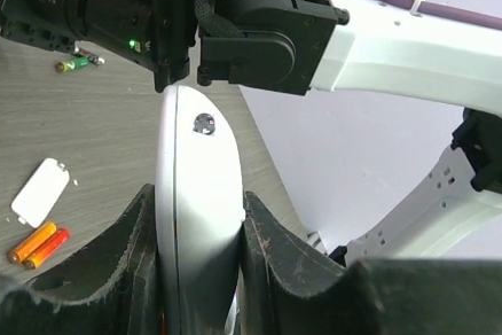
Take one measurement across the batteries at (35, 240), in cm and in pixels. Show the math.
Real span ≈ 4.3 cm
Endpoints: (9, 261), (55, 225)
Apparent span = √((55 − 9)² + (261 − 225)²) = 58 px
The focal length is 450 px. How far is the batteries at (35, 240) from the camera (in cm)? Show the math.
Distance from the camera = focal length × real span ÷ apparent span = 450 × 4.3 ÷ 58 = 33.4 cm
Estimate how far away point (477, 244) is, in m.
0.753
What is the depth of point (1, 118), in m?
0.355
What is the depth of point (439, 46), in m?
0.275
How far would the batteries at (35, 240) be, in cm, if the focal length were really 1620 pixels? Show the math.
Distance from the camera = focal length × real span ÷ apparent span = 1620 × 4.3 ÷ 58 = 120.1 cm
